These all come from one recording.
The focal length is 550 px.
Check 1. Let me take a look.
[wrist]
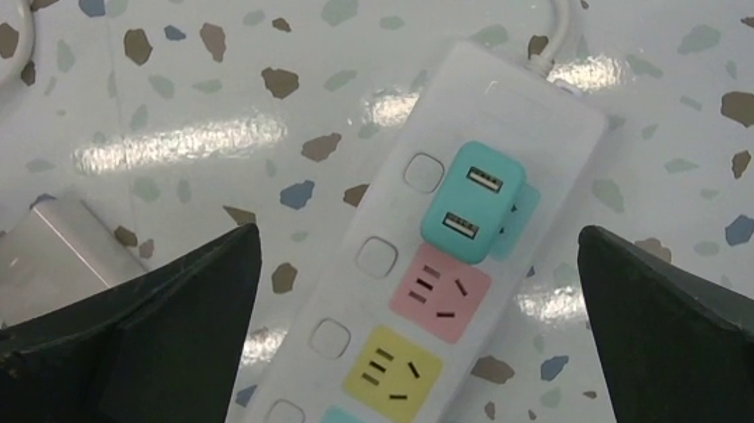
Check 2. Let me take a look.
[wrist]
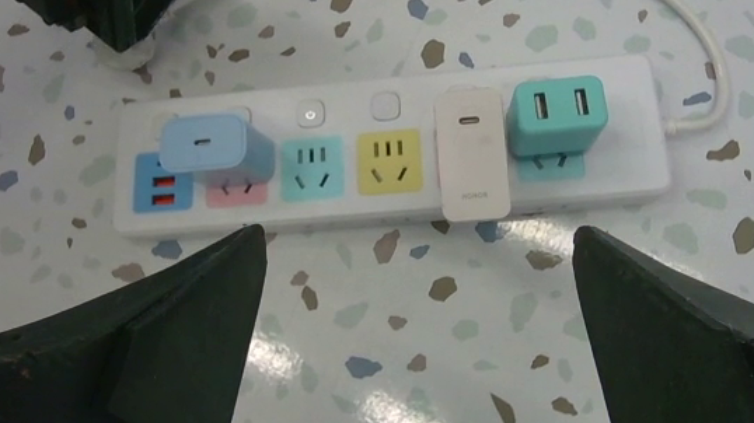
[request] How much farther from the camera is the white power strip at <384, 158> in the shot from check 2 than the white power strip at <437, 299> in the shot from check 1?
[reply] 5.5 cm
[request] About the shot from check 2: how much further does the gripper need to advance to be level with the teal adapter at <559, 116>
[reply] roughly 9.3 cm
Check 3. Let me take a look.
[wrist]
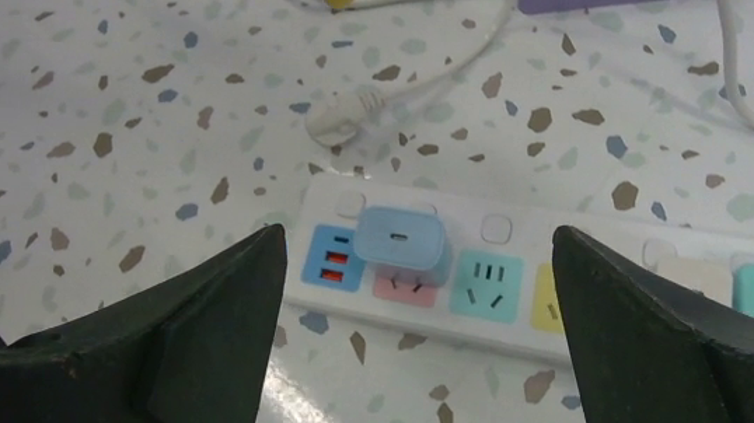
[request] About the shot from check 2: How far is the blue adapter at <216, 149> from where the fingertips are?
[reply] roughly 14.6 cm
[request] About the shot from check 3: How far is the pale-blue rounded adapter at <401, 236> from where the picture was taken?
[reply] roughly 25.9 cm
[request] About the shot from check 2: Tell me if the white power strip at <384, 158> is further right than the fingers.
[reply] no
